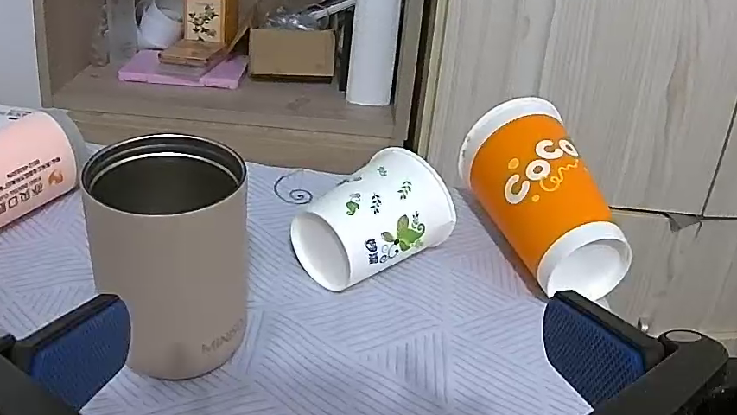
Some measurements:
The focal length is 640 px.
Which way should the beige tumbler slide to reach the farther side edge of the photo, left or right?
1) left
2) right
2)
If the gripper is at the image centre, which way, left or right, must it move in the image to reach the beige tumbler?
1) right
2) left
2)
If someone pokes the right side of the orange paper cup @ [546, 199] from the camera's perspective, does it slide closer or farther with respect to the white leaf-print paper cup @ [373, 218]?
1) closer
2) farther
1)
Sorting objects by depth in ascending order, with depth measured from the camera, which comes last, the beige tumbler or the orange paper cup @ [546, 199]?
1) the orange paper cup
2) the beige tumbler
1)
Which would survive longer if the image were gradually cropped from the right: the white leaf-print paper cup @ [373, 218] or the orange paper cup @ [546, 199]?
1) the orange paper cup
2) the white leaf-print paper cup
2)
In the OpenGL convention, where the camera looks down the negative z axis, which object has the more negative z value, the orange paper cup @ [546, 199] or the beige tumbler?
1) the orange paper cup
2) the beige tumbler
1)
